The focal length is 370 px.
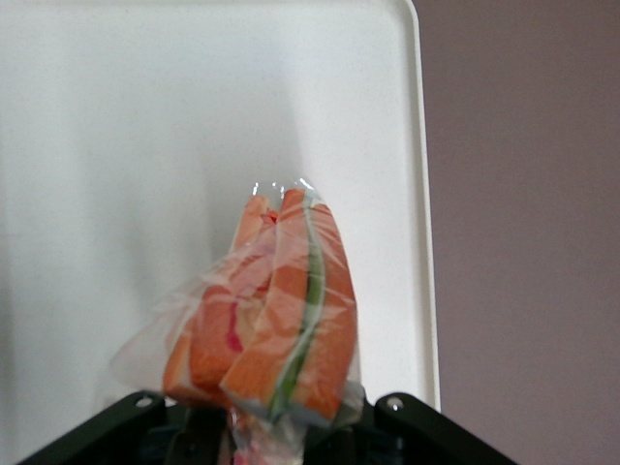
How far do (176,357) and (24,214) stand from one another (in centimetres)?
18.0

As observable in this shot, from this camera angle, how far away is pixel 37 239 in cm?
21.6

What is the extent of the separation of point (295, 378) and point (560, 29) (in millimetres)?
285

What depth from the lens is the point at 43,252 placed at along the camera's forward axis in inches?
8.50

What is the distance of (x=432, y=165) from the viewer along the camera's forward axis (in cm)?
23.8

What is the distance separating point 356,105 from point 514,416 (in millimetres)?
226

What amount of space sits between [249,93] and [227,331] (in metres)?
0.17

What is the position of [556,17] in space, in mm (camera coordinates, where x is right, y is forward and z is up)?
(161, 245, 143)

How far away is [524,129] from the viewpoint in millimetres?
243

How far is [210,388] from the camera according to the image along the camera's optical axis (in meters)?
0.10

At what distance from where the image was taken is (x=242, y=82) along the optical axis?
22.7 centimetres

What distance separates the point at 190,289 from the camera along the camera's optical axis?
0.724 feet

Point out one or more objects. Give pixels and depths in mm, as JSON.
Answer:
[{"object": "wrapped sandwich", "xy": [275, 320], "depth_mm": 104}]

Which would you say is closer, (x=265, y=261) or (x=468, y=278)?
(x=265, y=261)

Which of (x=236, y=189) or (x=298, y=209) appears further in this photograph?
(x=236, y=189)

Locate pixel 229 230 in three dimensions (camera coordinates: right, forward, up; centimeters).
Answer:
(-5.1, 22.5, 0.2)

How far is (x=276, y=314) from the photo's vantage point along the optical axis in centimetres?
10.5
